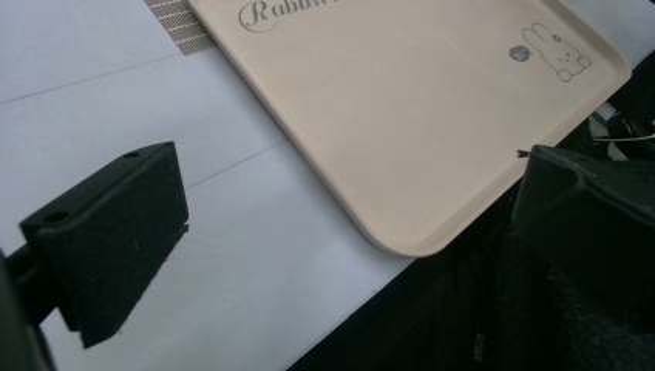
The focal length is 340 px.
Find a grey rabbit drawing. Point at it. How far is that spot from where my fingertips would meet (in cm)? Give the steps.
Where the fingertips would meet: pixel (342, 171), depth ≈ 10.8 cm
Grey rabbit drawing: pixel (563, 57), depth ≈ 34.4 cm
Forward = object depth − fingertip depth = 34.4 − 10.8 = 23.6 cm
Right of the fingertips ≈ 23.9 cm
Down from the fingertips ≈ -12.8 cm
Distance = √(forward² + right² + down²) = √(23.6² + 23.9² + (-12.8)²) = 35.9 cm
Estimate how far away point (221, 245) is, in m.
0.176
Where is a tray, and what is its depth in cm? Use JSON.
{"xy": [408, 88], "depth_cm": 26.3}
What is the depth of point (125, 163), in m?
0.075
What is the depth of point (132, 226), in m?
0.070
